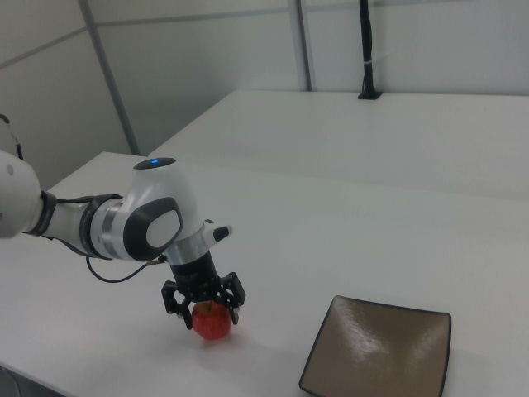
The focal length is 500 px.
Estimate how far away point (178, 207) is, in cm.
81.3
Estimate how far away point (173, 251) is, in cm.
84.2
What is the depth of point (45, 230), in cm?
73.7
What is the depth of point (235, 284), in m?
0.91
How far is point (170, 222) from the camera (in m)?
0.78
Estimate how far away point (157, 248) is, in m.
0.76
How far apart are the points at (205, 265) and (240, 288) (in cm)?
8.8
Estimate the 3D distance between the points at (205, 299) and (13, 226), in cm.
42.2
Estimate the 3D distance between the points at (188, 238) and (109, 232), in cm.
13.9
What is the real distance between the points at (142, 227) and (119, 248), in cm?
4.8
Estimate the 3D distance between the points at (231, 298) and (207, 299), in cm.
4.6
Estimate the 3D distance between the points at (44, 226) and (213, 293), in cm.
32.1
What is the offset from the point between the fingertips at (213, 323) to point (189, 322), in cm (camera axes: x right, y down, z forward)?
-4.6, -0.2, -0.2
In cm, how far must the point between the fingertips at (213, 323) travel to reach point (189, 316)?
4.9
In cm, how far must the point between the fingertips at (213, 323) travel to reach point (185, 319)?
5.5
